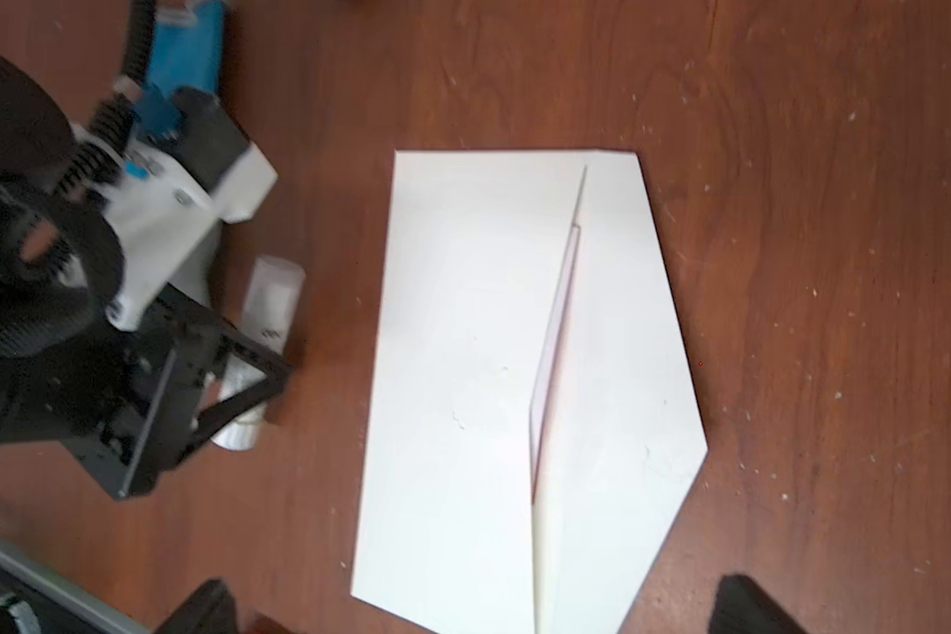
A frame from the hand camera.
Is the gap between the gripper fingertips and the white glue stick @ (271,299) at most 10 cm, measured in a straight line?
No
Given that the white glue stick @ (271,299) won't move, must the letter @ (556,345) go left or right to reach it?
Left
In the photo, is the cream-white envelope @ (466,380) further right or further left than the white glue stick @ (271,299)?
Right
